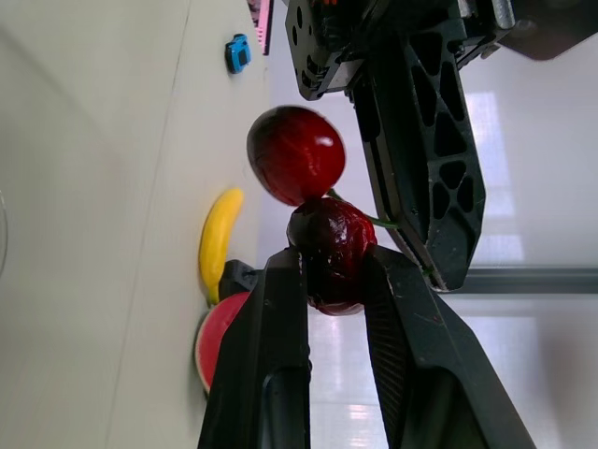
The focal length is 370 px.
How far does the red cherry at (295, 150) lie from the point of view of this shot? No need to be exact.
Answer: 4 inches
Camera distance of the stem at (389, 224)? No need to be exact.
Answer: 4 inches
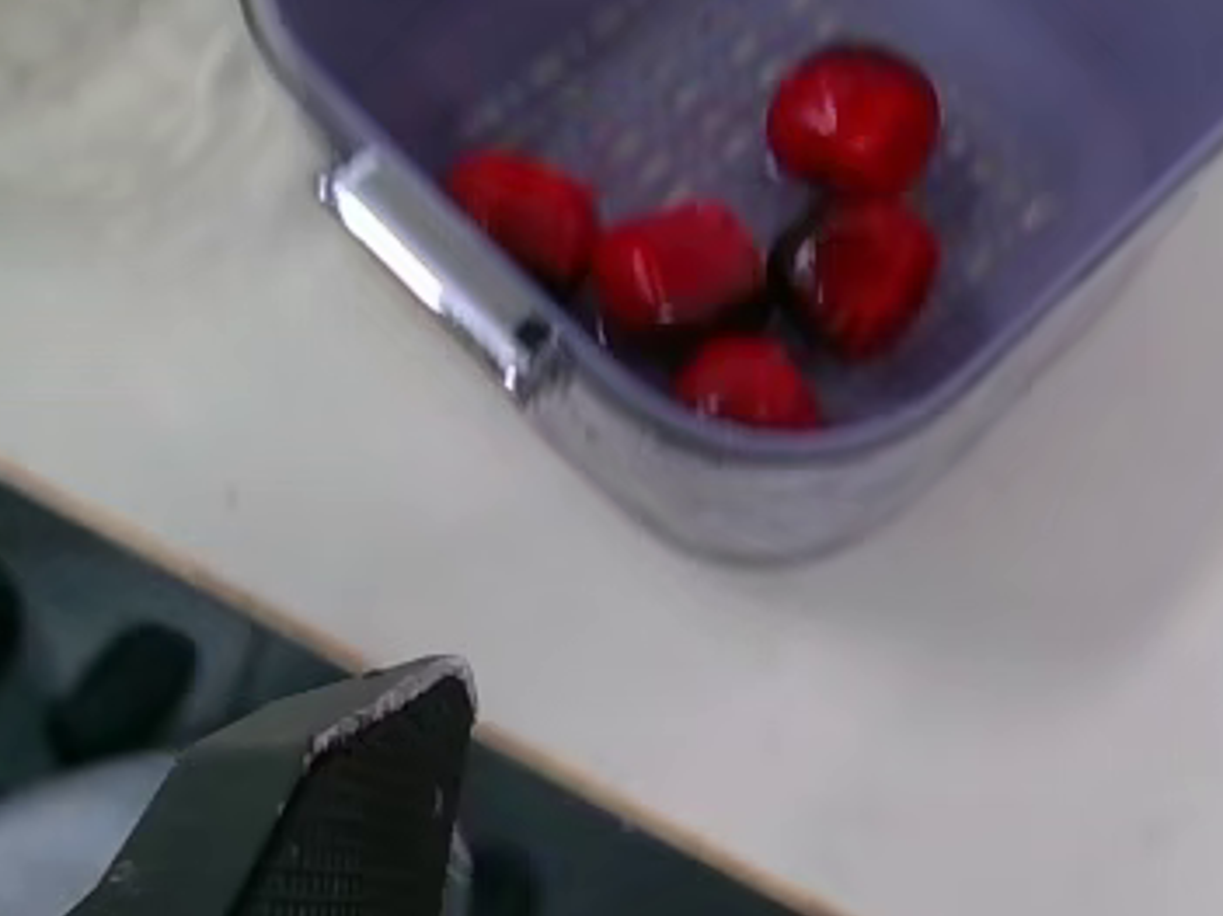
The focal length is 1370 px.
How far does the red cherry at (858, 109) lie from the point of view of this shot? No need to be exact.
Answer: 10 inches
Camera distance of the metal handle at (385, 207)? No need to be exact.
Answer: 8 inches
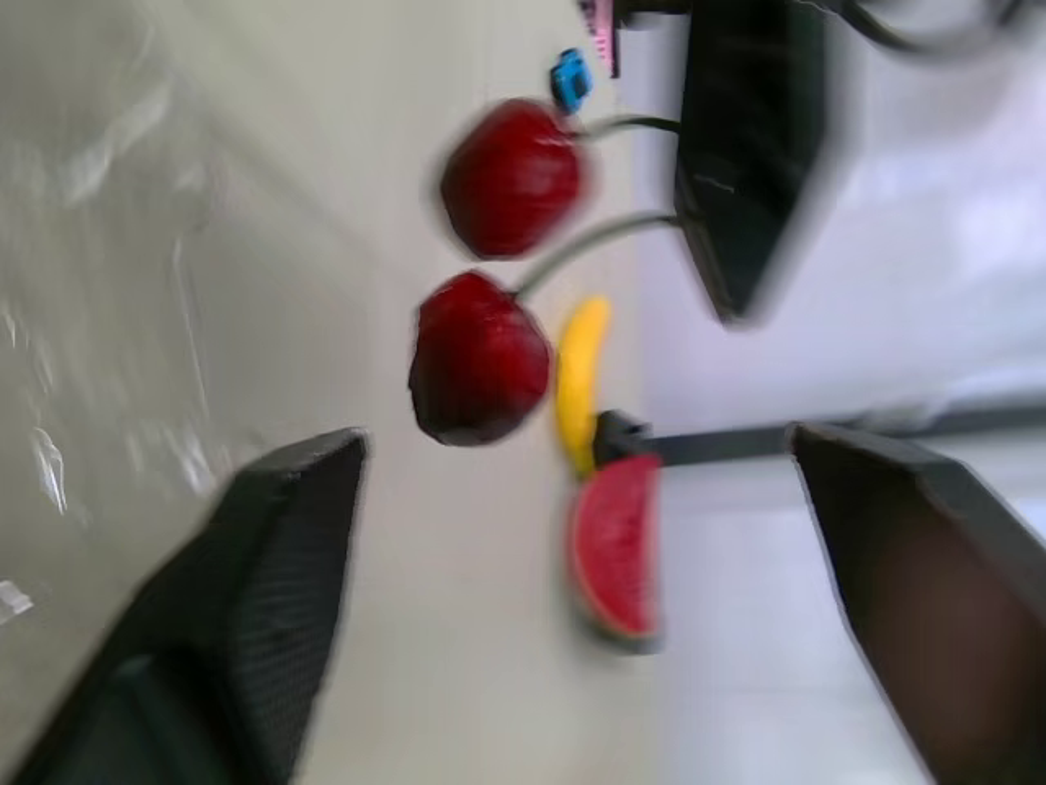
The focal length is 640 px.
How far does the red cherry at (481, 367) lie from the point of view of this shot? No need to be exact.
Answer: 4 inches
